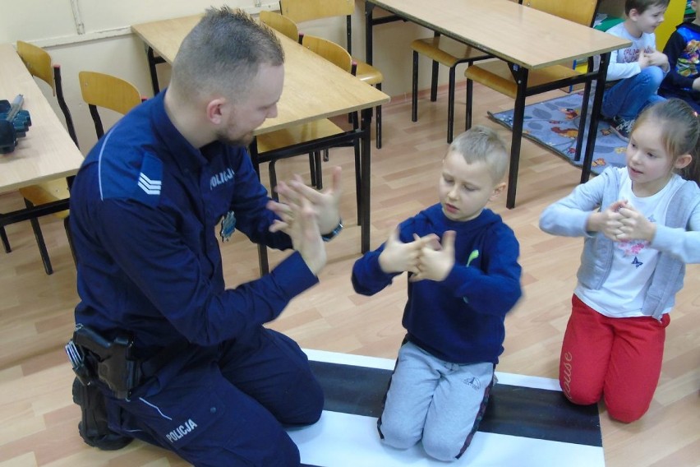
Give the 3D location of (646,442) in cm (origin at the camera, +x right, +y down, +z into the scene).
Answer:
(87, 62, 188)

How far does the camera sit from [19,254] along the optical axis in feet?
9.20

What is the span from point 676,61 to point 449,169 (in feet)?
8.73

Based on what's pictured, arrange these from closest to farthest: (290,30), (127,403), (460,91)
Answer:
1. (127,403)
2. (290,30)
3. (460,91)

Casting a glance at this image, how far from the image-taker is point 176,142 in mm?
1373

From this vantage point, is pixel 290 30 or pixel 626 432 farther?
pixel 290 30

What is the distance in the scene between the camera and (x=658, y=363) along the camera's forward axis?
1923mm

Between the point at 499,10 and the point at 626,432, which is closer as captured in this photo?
the point at 626,432

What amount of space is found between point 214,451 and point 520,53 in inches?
79.7

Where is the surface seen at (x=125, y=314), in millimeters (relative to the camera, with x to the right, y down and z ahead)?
(-530, 191, 1500)

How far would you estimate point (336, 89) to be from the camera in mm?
2438

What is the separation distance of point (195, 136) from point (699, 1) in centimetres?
298

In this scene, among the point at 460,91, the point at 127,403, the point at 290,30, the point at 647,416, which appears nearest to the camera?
the point at 127,403

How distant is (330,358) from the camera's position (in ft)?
7.25

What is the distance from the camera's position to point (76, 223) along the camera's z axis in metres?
1.41

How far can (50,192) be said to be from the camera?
2.33 metres

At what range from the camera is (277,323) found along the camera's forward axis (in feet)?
7.86

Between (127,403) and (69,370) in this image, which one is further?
(69,370)

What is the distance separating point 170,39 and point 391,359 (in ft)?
6.11

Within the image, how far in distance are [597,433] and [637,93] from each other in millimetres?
2315

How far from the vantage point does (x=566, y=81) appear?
9.55 feet

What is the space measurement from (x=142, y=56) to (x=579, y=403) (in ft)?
8.95

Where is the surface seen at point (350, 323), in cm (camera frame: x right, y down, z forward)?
(0, 34, 238)
